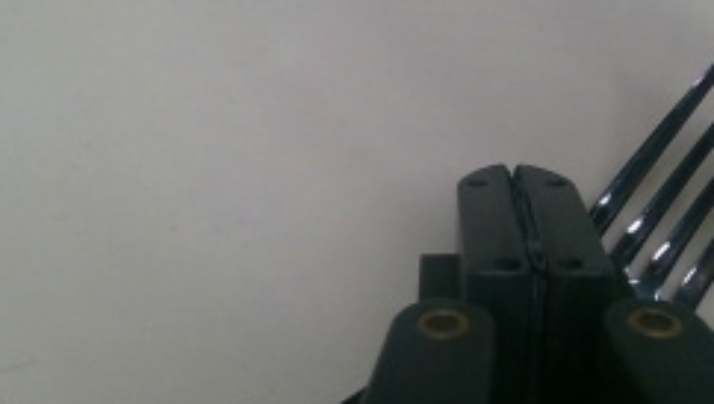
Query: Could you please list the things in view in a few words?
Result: A gripper, a fork and a plain surface.
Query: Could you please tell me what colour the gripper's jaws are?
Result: The gripper's jaws are black.
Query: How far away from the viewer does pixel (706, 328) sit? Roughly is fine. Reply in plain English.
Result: Close to 6 centimetres.
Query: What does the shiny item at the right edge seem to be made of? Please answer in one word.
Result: Metal
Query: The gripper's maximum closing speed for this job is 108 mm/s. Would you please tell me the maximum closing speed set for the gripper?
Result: The maximum closing speed is set to 108 mm/s.
